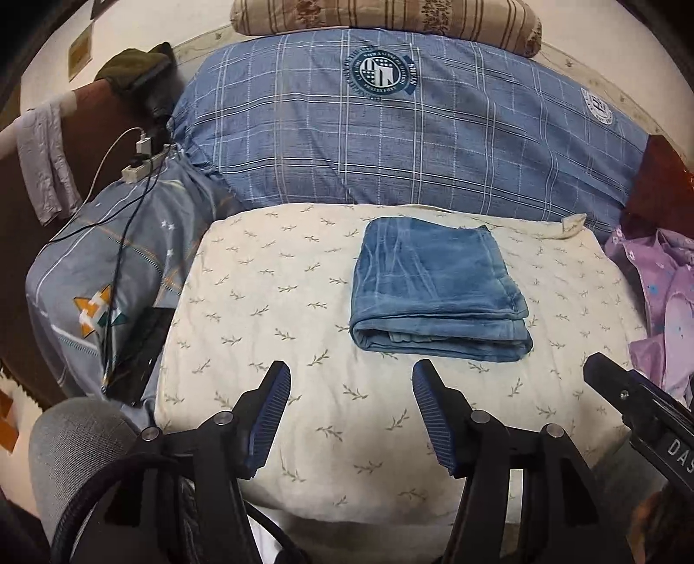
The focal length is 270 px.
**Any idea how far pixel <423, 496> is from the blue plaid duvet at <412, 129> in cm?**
Close to 68.3 cm.

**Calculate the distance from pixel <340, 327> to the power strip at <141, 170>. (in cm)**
I get 72.6 cm.

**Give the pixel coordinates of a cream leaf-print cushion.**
<269, 303>

